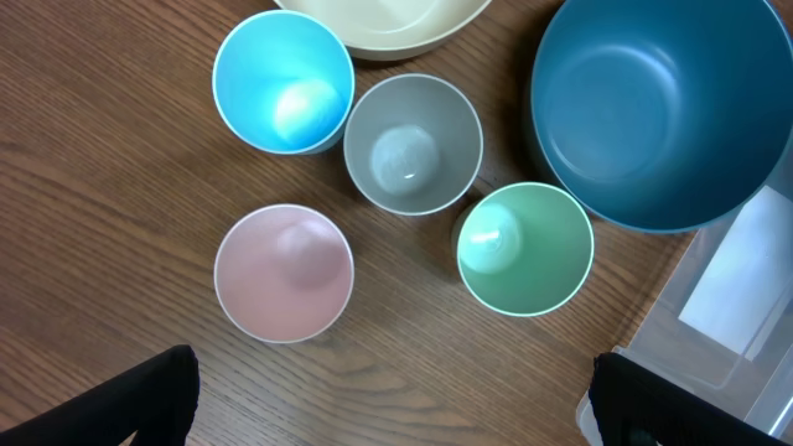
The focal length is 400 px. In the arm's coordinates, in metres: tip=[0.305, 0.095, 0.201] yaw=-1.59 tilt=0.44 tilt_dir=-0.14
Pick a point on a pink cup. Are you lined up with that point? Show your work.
Pink cup: at (285, 270)
Spot straight below the gripper: (382, 262)
Error right in the image: about -0.071 m
Error up in the image: about -0.005 m
Image right, in the arm's axes = (cos(yaw), sin(yaw)) = (cos(-1.59), sin(-1.59)) = (-0.019, -1.000)
Image up, in the arm's axes = (-sin(yaw), cos(yaw)) = (1.000, -0.019)
Move = error right * image right + error up * image up = -0.071 * (-0.019, -1.000) + (-0.005) * (1.000, -0.019) = (-0.004, 0.071) m
New position = tip + move = (0.305, 0.095) + (-0.004, 0.071) = (0.301, 0.166) m
Length of the move = sqrt((-0.004)^2 + 0.071^2) = 0.071 m
Lined up (within 0.02 m)? 0.071 >= 0.02, so no
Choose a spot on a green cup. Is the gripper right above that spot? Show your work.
Green cup: at (524, 239)
Spot straight below the gripper: (382, 262)
Error right in the image: about 0.107 m
Error up in the image: about 0.018 m
Image right, in the arm's axes = (cos(yaw), sin(yaw)) = (cos(-1.59), sin(-1.59)) = (-0.019, -1.000)
Image up, in the arm's axes = (-sin(yaw), cos(yaw)) = (1.000, -0.019)
Move = error right * image right + error up * image up = 0.107 * (-0.019, -1.000) + 0.018 * (1.000, -0.019) = (0.016, -0.107) m
New position = tip + move = (0.305, 0.095) + (0.016, -0.107) = (0.321, -0.012) m
Length of the move = sqrt(0.016^2 + (-0.107)^2) = 0.108 m
Lined up (within 0.02 m)? 0.108 >= 0.02, so no
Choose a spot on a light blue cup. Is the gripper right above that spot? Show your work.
Light blue cup: at (281, 73)
Spot straight below the gripper: (382, 262)
Error right in the image: about -0.071 m
Error up in the image: about 0.133 m
Image right, in the arm's axes = (cos(yaw), sin(yaw)) = (cos(-1.59), sin(-1.59)) = (-0.019, -1.000)
Image up, in the arm's axes = (-sin(yaw), cos(yaw)) = (1.000, -0.019)
Move = error right * image right + error up * image up = -0.071 * (-0.019, -1.000) + 0.133 * (1.000, -0.019) = (0.134, 0.068) m
New position = tip + move = (0.305, 0.095) + (0.134, 0.068) = (0.439, 0.163) m
Length of the move = sqrt(0.134^2 + 0.068^2) = 0.150 m
Lined up (within 0.02 m)? 0.150 >= 0.02, so no
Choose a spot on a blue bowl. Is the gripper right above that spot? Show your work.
Blue bowl: at (662, 78)
Spot straight below the gripper: (382, 262)
Error right in the image: about 0.213 m
Error up in the image: about 0.142 m
Image right, in the arm's axes = (cos(yaw), sin(yaw)) = (cos(-1.59), sin(-1.59)) = (-0.019, -1.000)
Image up, in the arm's axes = (-sin(yaw), cos(yaw)) = (1.000, -0.019)
Move = error right * image right + error up * image up = 0.213 * (-0.019, -1.000) + 0.142 * (1.000, -0.019) = (0.138, -0.216) m
New position = tip + move = (0.305, 0.095) + (0.138, -0.216) = (0.443, -0.121) m
Length of the move = sqrt(0.138^2 + (-0.216)^2) = 0.256 m
Lined up (within 0.02 m)? 0.256 >= 0.02, so no
